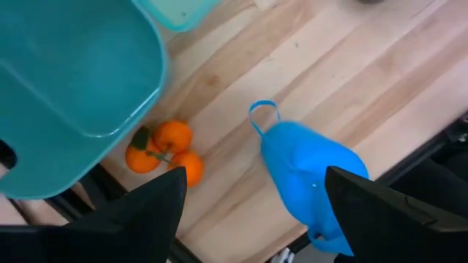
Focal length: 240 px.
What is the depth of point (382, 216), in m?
0.072
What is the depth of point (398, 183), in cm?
33.4
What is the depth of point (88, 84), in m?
0.282
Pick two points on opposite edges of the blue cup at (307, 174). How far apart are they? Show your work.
True span ≈ 6.7 cm
Edge pixels: (280, 195), (346, 147)
Span in pixels = √((346 - 280)² + (195 - 147)²) = 82 px
